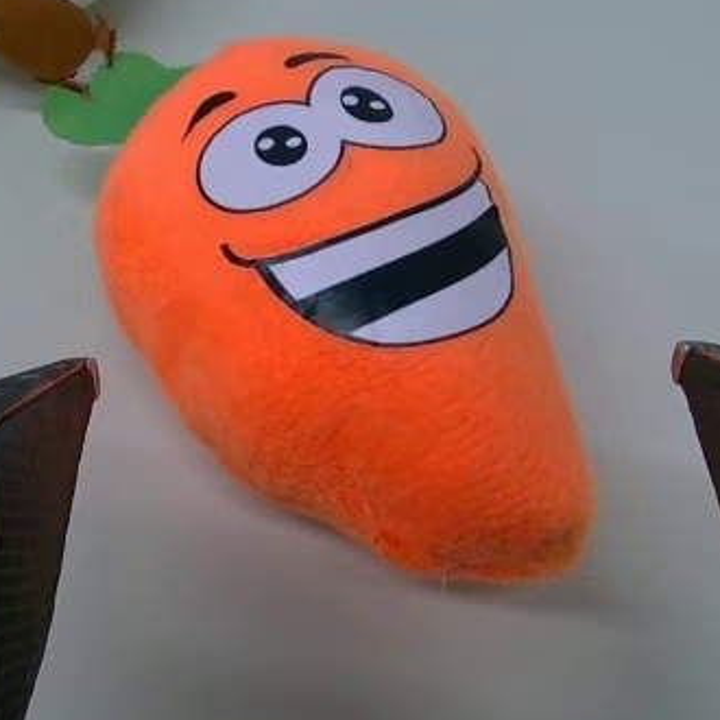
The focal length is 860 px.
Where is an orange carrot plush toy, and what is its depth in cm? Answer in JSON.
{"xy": [315, 269], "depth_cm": 11.9}
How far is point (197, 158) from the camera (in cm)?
13.4
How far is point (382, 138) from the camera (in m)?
0.130
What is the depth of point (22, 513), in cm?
7.9
